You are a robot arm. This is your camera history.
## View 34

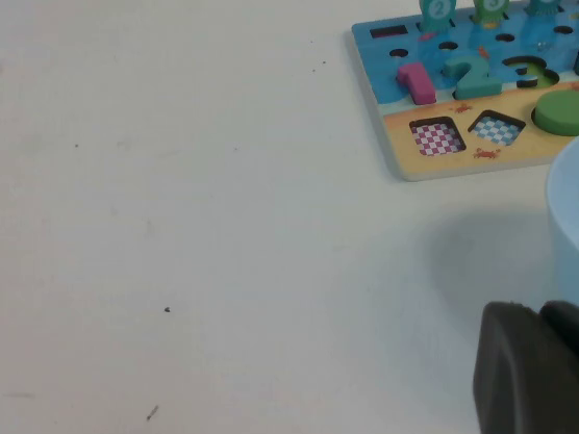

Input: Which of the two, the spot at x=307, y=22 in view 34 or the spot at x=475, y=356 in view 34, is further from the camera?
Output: spot at x=307, y=22 in view 34
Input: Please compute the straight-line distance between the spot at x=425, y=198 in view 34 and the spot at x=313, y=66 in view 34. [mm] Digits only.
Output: 159
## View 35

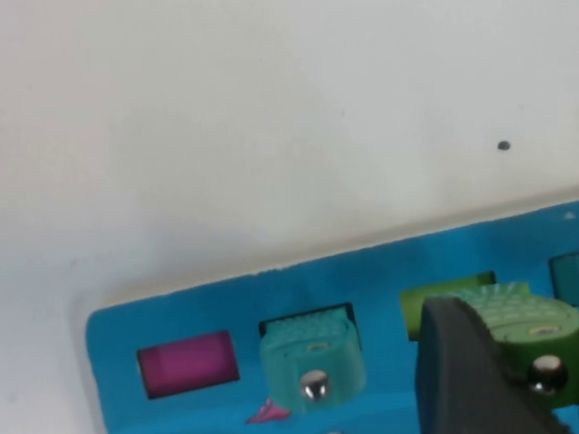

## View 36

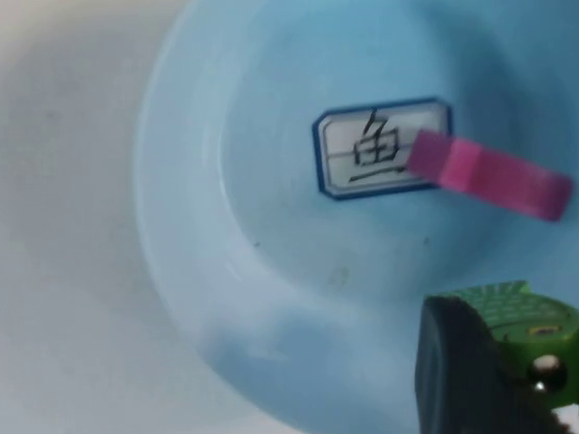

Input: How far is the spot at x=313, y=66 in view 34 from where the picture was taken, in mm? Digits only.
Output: 440
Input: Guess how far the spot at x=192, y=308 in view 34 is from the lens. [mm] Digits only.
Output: 286
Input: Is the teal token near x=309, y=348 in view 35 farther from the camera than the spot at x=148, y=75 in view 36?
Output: Nope
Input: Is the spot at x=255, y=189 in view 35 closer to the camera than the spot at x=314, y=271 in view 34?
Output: Yep
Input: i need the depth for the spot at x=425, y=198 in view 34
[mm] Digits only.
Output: 324
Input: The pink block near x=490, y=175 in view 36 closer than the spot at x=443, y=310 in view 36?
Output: Nope
